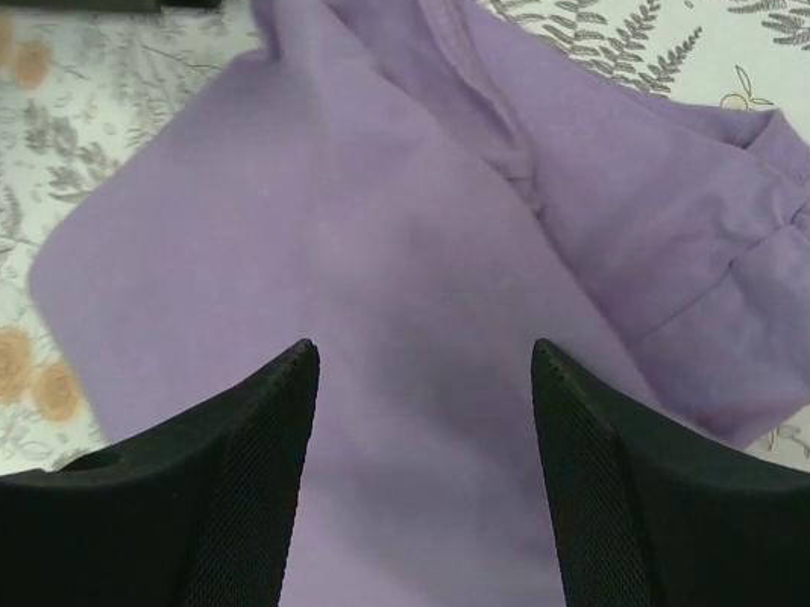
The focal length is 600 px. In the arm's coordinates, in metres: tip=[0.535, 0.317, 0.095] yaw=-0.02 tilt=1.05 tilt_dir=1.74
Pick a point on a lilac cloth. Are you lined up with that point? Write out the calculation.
Lilac cloth: pixel (399, 185)
Where the gripper would land, going straight down: (465, 354)
Gap right in the image ≈ -0.018 m
Gap up in the image ≈ 0.053 m
Image right, in the arm's axes = (cos(yaw), sin(yaw)) = (cos(-0.02), sin(-0.02)) = (1.000, -0.020)
Image up, in the arm's axes = (-sin(yaw), cos(yaw)) = (0.020, 1.000)
Move = gap right × image right + gap up × image up = -0.018 × (1.000, -0.020) + 0.053 × (0.020, 1.000) = (-0.017, 0.053) m
Target = tip + move = (0.535, 0.317) + (-0.017, 0.053) = (0.518, 0.370) m
Length of the move = √((-0.017)² + 0.053²) = 0.056 m
Lined up (within 0.02 m)? 0.056 ≥ 0.02, so no
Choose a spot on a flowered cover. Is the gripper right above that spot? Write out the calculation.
Flowered cover: pixel (736, 6)
Where the gripper would land, going straight down: (465, 354)
Gap right in the image ≈ 0.091 m
Gap up in the image ≈ 0.119 m
Image right, in the arm's axes = (cos(yaw), sin(yaw)) = (cos(-0.02), sin(-0.02)) = (1.000, -0.020)
Image up, in the arm's axes = (-sin(yaw), cos(yaw)) = (0.020, 1.000)
Move = gap right × image right + gap up × image up = 0.091 × (1.000, -0.020) + 0.119 × (0.020, 1.000) = (0.093, 0.117) m
Target = tip + move = (0.535, 0.317) + (0.093, 0.117) = (0.628, 0.434) m
Length of the move = √(0.093² + 0.117²) = 0.149 m
Lined up (within 0.02 m)? 0.149 ≥ 0.02, so no
